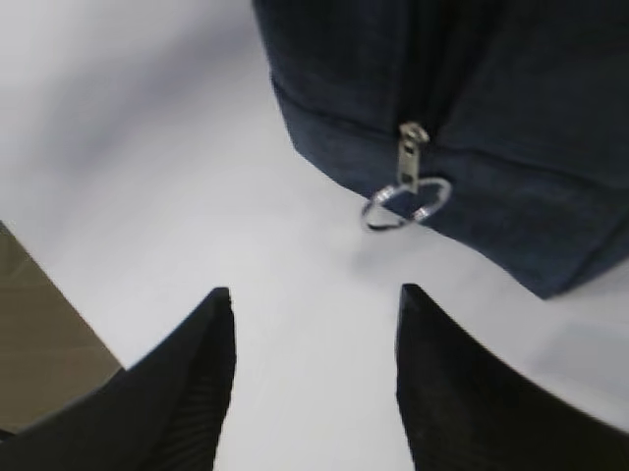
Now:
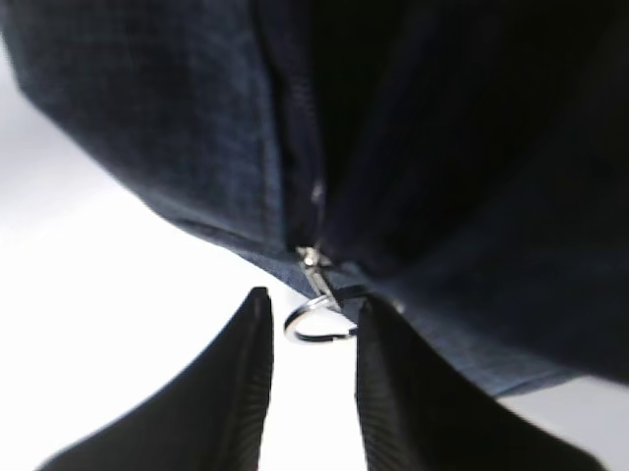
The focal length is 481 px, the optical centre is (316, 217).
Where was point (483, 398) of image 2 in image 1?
on the gripper
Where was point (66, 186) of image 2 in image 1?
[183, 140]
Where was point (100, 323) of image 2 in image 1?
[219, 246]
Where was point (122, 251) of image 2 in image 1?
[233, 189]
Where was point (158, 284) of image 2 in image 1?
[265, 213]
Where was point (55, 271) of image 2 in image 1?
[179, 207]
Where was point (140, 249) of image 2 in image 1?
[247, 187]
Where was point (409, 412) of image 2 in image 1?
on the gripper
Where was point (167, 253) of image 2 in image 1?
[271, 189]
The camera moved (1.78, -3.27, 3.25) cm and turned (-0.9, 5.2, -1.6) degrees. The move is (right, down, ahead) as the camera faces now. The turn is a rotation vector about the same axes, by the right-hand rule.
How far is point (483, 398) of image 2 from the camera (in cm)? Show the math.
In image 1: it moves with the camera, so can't triangulate
Depth by eye ≈ 7.3 cm
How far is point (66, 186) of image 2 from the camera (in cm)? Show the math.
In image 1: (183, 140)
Lens distortion: small
Without the rotation = (183, 140) rotated by (0.9, -5.2, 1.6) degrees = (137, 125)
Shift in x = 137 - 66 = 71 px
Pixels from centre = 137 - 316 = -179 px
Depth = (focal length · move right - pixels from centre · move ahead) / shift = (481 · 1.78 - (-179) · 3.25) / 71 = (856.18 - (-581.75)) / 71 = 1437.93 / 71 = 20.3 cm
